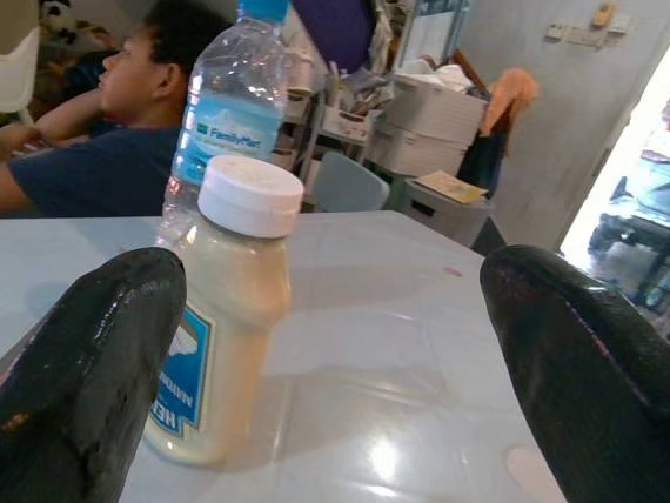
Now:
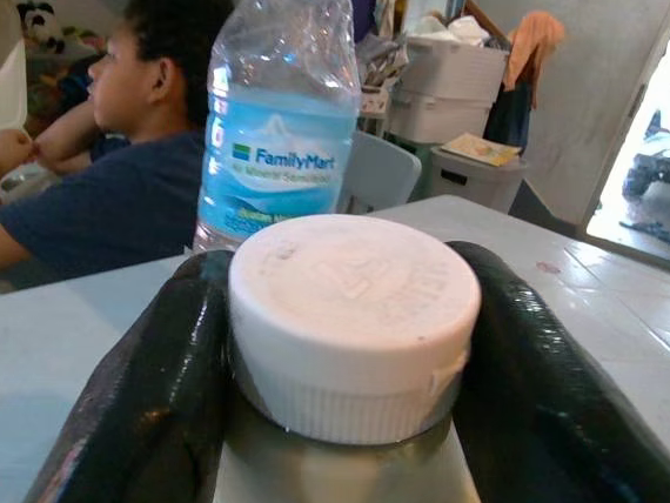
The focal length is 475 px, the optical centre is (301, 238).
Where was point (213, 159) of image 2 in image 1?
[185, 132]
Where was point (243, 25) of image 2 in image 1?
[215, 52]
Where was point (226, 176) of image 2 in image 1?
[191, 144]
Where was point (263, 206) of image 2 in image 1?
hidden
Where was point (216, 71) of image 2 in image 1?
[194, 78]
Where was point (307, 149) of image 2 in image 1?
[243, 133]
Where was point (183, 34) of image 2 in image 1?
[187, 46]
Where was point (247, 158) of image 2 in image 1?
[205, 133]
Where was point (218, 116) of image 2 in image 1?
[191, 106]
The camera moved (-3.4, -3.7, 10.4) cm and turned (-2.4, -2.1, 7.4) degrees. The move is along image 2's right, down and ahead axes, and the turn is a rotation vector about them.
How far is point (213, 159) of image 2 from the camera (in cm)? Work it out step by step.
Match in image 1: (185, 132)
Lens distortion: small
Without the rotation = (185, 132) rotated by (2.4, 2.1, -7.4) degrees = (188, 127)
Disparity in y = 127 - 159 = -32 px
Pixels from centre = 127 - 238 = -111 px
Depth = (focal length * move down - pixels from centre * move ahead) / disparity = (475 * (-3.7) - (-111) * 10.4) / (-32) = (-1757.5 - (-1154.4)) / (-32) = -603.1 / (-32) = 18.8 cm
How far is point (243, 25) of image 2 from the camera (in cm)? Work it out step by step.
Match in image 1: (215, 52)
Lens distortion: small
Without the rotation = (215, 52) rotated by (2.4, 2.1, -7.4) degrees = (207, 42)
Disparity in x = 207 - 243 = -36 px
Pixels from centre = 207 - 301 = -94 px
Depth = (focal length * move right - pixels from centre * move ahead) / disparity = (475 * (-3.4) - (-94) * 10.4) / (-36) = (-1615 - (-977.6)) / (-36) = -637.4 / (-36) = 17.7 cm
